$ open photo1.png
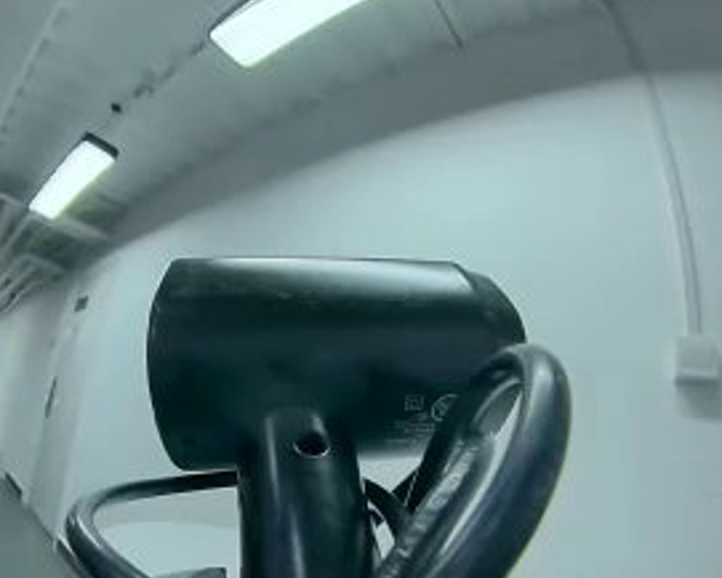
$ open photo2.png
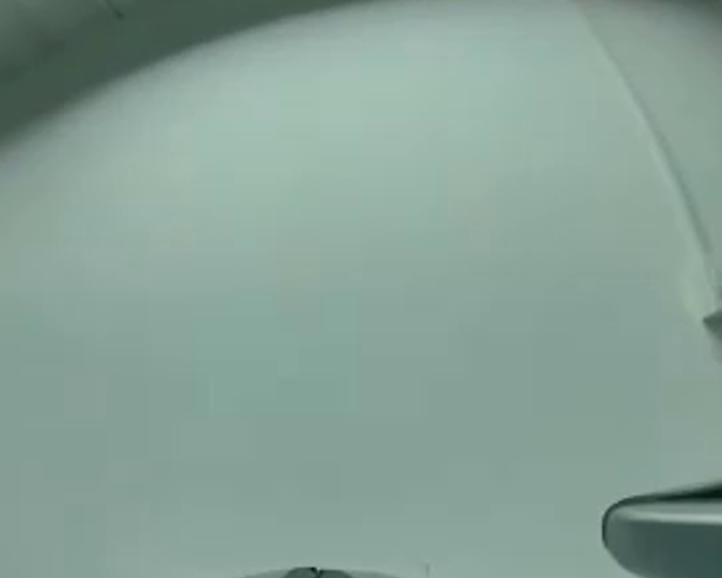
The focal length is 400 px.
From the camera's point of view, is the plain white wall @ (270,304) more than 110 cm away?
No.
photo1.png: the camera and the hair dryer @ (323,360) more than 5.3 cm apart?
Yes.
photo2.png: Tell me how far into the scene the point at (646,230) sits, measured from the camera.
65 cm.
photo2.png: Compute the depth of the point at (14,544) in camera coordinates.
55 cm.
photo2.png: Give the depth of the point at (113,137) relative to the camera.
95 cm.
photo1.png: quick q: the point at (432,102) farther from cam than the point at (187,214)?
No.
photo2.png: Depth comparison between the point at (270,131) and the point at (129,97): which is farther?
The point at (129,97).
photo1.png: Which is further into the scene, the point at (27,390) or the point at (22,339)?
The point at (22,339).
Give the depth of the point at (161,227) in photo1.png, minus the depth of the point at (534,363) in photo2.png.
187 cm.
